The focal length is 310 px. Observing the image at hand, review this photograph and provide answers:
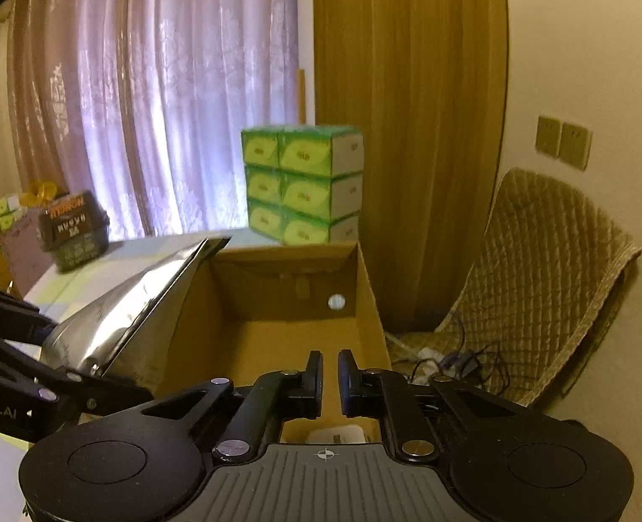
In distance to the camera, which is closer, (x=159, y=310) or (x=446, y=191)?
(x=159, y=310)

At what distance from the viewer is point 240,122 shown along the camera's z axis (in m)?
1.407

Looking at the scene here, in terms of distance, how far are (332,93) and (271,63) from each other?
87.3 cm

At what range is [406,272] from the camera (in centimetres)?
90.4

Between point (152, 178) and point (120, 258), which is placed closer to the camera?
point (120, 258)

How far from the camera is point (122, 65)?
1.113m

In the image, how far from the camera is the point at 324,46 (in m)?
0.583

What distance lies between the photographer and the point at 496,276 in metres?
0.702

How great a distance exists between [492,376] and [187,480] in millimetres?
790

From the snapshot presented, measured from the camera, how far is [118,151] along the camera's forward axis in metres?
1.324

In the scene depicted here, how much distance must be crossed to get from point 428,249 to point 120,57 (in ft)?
5.418

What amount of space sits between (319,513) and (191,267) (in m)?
0.131

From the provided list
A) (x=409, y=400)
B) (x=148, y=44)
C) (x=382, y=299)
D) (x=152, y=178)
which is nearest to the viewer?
(x=409, y=400)

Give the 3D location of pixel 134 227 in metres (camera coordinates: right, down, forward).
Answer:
(-1.036, -0.201, 1.538)

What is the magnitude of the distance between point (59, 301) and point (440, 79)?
1024 millimetres

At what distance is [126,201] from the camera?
1.458 metres

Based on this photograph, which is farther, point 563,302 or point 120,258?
point 120,258

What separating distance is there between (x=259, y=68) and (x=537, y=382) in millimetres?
1572

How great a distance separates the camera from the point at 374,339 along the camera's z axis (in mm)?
304

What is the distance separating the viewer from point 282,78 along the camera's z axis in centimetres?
130.7

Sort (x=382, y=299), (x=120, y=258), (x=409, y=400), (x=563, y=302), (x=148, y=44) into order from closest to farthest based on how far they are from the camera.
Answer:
(x=409, y=400), (x=563, y=302), (x=120, y=258), (x=382, y=299), (x=148, y=44)

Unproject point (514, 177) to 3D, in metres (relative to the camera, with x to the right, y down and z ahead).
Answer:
(0.455, -0.204, 0.628)

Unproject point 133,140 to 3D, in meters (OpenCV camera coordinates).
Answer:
(-0.953, -0.629, 1.325)
